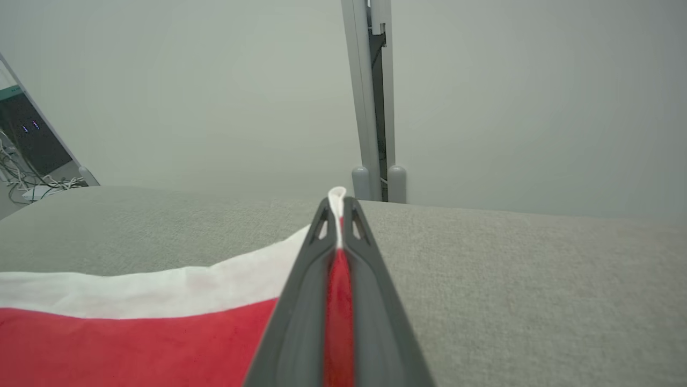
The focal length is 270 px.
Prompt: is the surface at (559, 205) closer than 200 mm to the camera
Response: No.

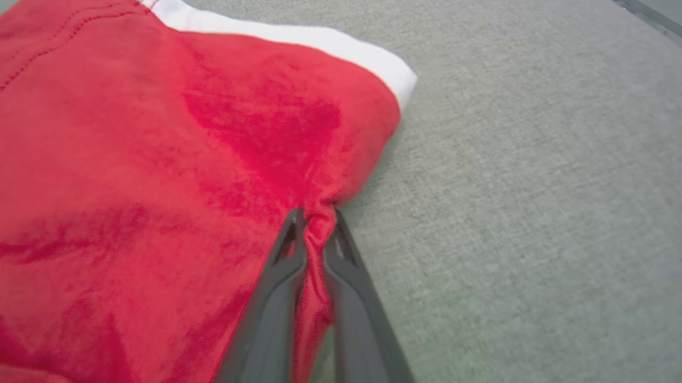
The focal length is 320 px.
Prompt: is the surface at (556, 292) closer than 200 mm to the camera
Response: Yes.

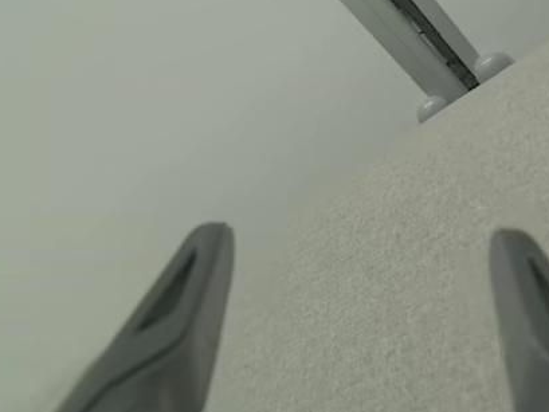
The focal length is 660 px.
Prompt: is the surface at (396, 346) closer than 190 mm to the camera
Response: No.

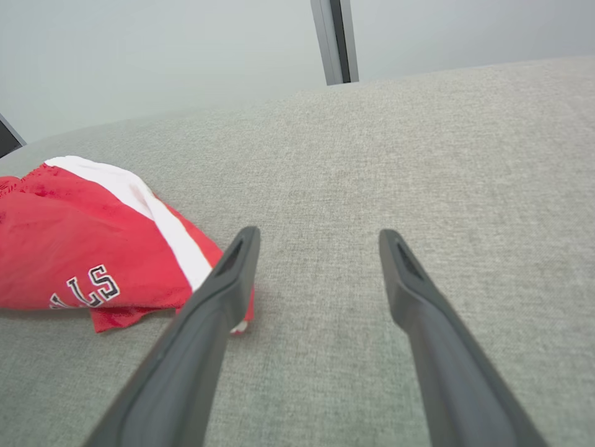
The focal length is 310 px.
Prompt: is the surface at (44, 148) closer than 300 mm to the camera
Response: No.

